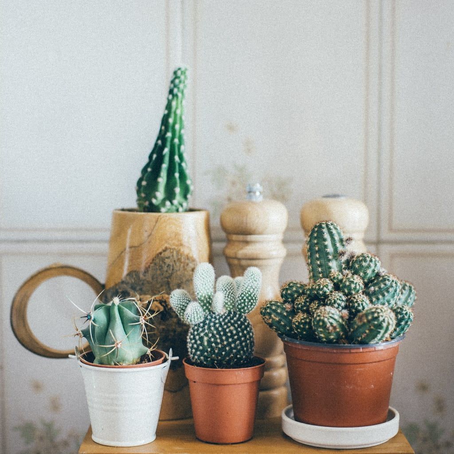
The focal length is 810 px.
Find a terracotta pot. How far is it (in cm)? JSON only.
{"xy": [341, 381], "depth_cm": 54.3}
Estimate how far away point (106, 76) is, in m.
0.691
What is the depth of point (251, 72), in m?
0.691
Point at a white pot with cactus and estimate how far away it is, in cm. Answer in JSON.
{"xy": [122, 373], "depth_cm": 54.6}
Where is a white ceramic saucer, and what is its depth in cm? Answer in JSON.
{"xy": [340, 432], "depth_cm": 54.7}
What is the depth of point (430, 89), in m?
0.692
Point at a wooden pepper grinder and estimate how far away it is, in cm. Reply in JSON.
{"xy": [266, 255], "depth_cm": 62.3}
